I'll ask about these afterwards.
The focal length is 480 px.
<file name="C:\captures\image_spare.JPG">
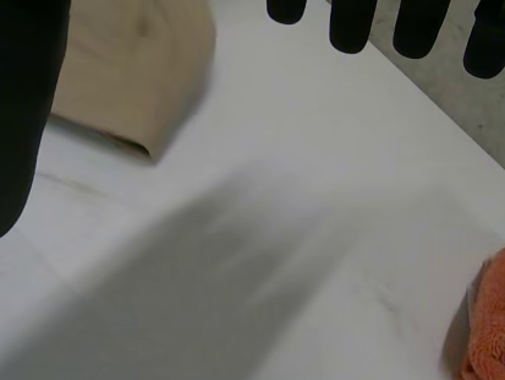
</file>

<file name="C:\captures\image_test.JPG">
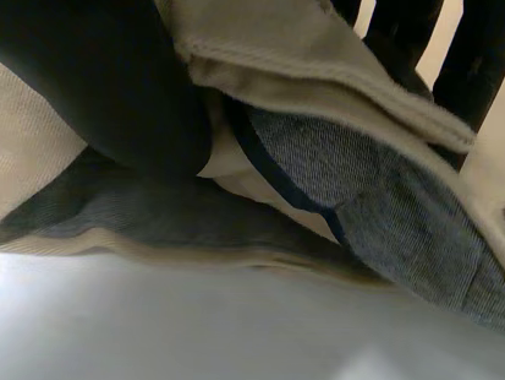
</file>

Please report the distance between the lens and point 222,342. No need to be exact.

22 centimeters

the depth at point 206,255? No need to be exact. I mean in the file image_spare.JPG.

26 centimeters

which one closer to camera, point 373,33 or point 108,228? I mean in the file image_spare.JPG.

point 108,228

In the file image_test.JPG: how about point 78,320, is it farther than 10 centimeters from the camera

yes

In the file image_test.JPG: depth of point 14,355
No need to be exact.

21 centimeters

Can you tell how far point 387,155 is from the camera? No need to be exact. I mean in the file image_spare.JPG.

45 centimeters

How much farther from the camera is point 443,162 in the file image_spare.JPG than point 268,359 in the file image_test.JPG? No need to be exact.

30 centimeters

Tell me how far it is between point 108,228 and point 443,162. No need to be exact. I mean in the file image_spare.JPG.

39 centimeters

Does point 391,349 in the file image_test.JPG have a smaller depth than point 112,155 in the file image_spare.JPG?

yes

